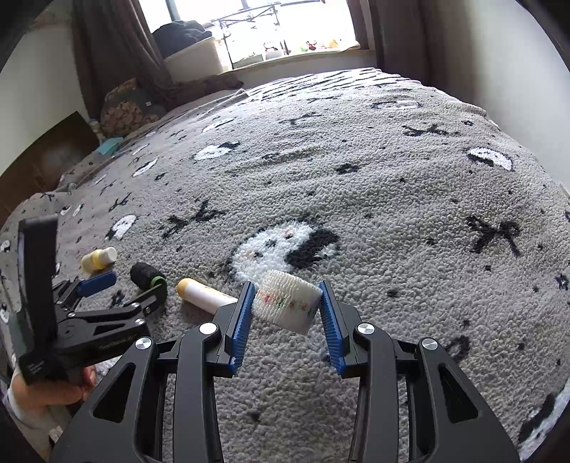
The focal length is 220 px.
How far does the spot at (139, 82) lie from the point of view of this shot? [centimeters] 101.5 centimeters
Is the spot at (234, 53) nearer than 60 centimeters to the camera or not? No
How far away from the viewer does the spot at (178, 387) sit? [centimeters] 4.5 centimeters
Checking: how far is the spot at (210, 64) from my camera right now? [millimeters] 1113 millimeters
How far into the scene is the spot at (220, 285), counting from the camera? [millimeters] 185 millimeters
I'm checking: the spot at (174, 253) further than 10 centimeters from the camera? Yes
